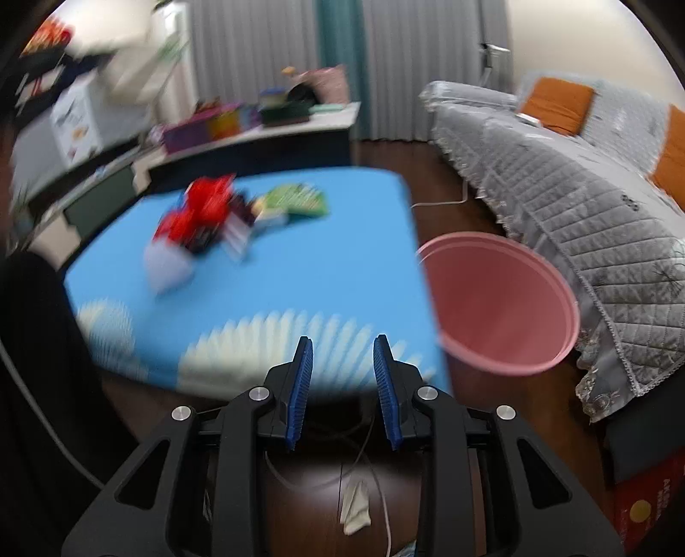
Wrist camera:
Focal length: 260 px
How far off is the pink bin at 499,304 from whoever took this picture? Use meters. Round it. 0.40 meters
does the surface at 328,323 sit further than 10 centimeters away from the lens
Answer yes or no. yes
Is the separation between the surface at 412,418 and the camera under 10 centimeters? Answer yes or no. yes
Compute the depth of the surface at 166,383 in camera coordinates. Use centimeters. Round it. 21 centimeters
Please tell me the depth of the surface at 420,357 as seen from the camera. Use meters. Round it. 0.19 meters
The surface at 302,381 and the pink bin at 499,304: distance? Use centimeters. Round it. 43 centimeters
